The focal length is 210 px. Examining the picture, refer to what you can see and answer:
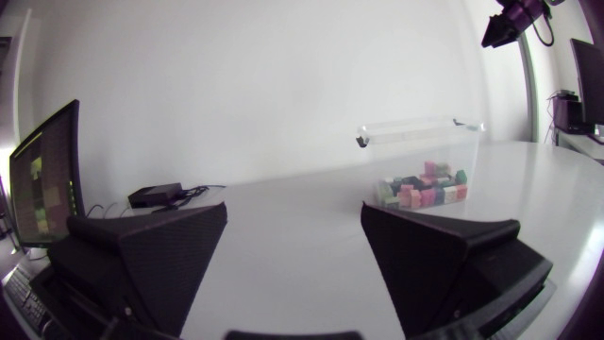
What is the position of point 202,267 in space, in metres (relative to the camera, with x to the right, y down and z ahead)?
(-0.038, 0.047, 0.074)

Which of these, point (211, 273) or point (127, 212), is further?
point (127, 212)

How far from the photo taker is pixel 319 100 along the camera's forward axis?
76.0 cm

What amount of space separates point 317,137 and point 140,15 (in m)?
1.041

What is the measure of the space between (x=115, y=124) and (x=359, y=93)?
1134mm

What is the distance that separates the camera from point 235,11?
68.7 cm

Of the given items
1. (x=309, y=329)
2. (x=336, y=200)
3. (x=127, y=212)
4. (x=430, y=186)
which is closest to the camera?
(x=309, y=329)

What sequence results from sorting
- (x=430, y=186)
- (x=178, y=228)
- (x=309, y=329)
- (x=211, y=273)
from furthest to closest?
(x=430, y=186) > (x=211, y=273) > (x=309, y=329) > (x=178, y=228)

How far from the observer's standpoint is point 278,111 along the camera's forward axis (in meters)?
0.772

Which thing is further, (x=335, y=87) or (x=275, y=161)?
(x=275, y=161)

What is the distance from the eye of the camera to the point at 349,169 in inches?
30.33

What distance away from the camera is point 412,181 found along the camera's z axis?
0.383 metres

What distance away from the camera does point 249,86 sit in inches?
29.65

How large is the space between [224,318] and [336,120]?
705mm

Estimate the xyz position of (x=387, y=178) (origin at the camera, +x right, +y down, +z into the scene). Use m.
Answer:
(0.186, 0.047, 0.391)

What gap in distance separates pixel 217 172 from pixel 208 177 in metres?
0.050

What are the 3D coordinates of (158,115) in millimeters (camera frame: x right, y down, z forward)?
(-581, -165, 780)

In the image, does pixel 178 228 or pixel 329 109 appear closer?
pixel 178 228

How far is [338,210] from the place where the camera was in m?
0.492

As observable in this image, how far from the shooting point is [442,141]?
33.6 centimetres

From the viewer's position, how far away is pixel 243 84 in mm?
752

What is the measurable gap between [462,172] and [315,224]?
349 mm

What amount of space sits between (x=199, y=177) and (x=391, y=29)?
39.13 inches
